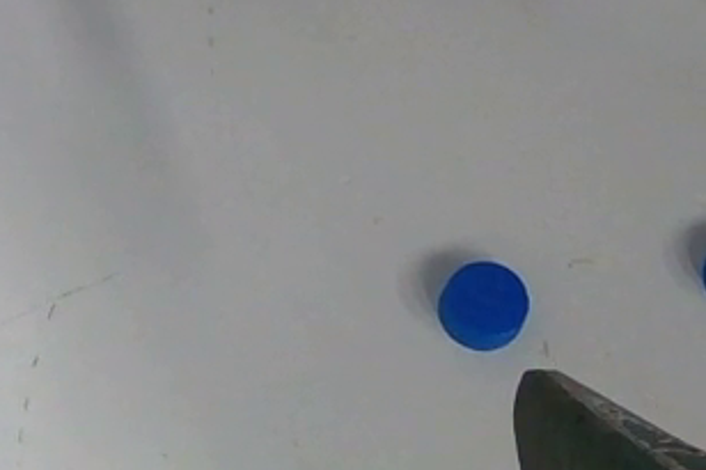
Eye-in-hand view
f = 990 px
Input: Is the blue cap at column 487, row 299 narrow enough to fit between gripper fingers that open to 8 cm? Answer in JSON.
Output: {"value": true}
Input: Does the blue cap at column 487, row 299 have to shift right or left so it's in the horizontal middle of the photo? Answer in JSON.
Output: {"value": "left"}
